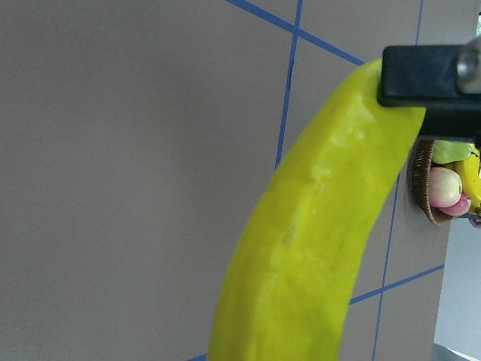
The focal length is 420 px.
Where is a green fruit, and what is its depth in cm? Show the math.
Pixel: (446, 151)
Edge pixels: (433, 151), (470, 155)
Apparent size = sqrt((470 - 433)^2 + (155 - 151)^2) = 37 px
Actual size: about 7.2 cm
Distance = focal length * actual size / apparent size = 420 * 7.2 / 37 = 81.7 cm
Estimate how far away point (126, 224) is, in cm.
38.3
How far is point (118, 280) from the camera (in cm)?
38.3
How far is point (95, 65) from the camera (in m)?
0.345
